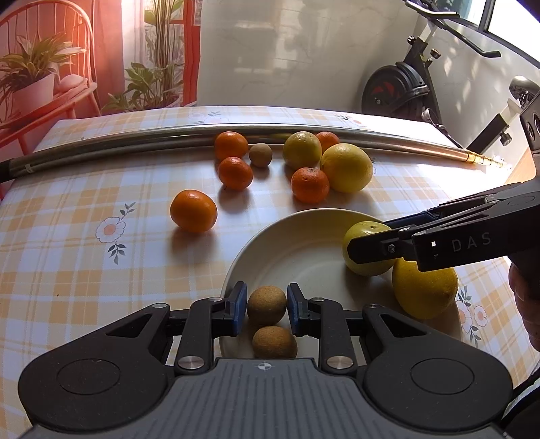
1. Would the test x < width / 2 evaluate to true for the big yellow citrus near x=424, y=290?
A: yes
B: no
B
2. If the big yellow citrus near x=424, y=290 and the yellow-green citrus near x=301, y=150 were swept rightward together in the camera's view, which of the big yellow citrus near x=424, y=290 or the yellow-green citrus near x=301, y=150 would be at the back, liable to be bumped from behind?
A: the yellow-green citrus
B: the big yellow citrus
A
